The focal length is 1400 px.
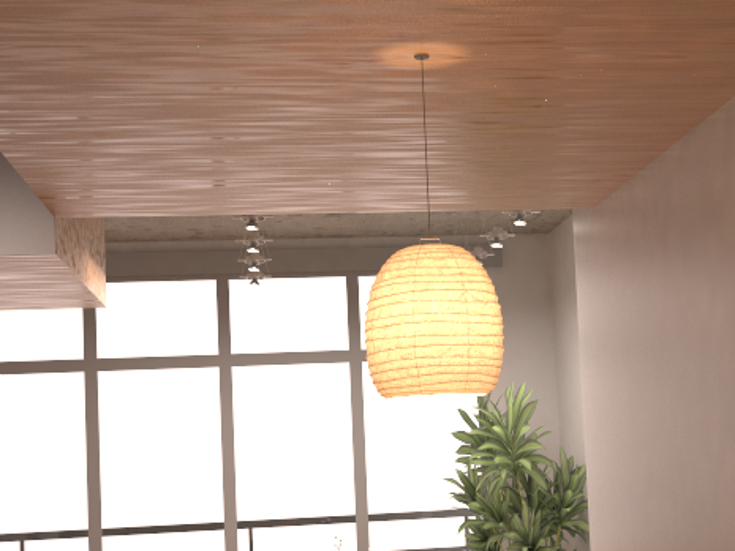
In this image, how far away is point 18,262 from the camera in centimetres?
690

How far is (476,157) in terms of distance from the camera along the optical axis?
5673 millimetres

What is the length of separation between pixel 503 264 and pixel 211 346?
2434 millimetres

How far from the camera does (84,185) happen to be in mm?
6004

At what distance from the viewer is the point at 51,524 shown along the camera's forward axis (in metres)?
10.8

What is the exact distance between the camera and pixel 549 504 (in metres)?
9.93

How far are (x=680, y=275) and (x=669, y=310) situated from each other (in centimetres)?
21

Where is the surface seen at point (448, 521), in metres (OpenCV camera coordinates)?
(0.64, 1.97, 11.03)

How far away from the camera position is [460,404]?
36.6ft

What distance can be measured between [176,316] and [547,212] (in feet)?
9.92

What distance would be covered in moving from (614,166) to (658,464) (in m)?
1.29

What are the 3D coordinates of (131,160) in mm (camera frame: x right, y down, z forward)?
(-906, -443, 5554)

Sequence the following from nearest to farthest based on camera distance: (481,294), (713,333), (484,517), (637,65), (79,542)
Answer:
(481,294), (637,65), (713,333), (484,517), (79,542)

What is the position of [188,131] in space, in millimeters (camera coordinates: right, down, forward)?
(-634, -512, 5124)

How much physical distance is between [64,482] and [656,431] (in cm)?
620

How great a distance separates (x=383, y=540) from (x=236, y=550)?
1144mm

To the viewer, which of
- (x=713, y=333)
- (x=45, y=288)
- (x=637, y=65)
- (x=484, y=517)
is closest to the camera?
(x=637, y=65)

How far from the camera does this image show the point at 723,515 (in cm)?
502

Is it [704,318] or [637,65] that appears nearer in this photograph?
[637,65]

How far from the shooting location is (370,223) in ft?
35.0

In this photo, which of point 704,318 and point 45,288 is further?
point 45,288

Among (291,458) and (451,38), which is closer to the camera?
(451,38)

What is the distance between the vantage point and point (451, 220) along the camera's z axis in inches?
419
